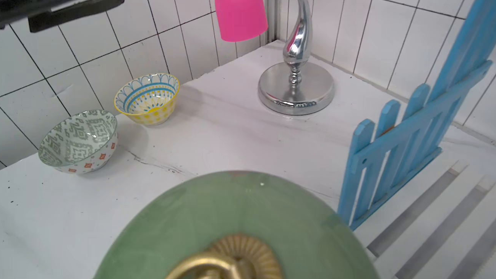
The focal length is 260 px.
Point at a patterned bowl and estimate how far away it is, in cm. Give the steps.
Location: (76, 146)
Opposite edges: (42, 141), (117, 141)
Size in the image = 117 - 42 = 75 px
Real size ~ 12.6 cm
Depth = focal length * real size / size in the image = 260 * 12.6 / 75 = 43.7 cm
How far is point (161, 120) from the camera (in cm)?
48.0
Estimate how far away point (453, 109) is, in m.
0.312
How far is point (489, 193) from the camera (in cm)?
31.9
